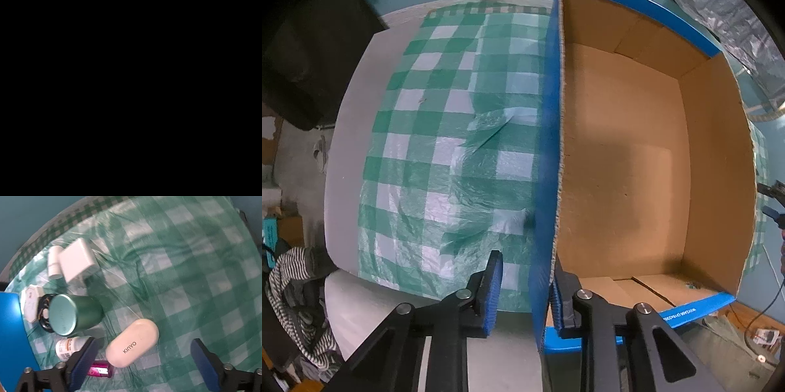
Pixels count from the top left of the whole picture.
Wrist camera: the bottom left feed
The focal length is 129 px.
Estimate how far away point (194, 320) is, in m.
0.16
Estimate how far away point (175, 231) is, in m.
0.16
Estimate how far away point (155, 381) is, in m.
0.16
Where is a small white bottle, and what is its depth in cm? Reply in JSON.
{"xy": [54, 262], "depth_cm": 15.2}
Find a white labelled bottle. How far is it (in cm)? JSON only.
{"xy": [69, 347], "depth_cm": 14.3}
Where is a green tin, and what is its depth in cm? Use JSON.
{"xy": [69, 314], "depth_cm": 10.8}
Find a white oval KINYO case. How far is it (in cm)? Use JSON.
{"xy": [132, 343], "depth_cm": 14.0}
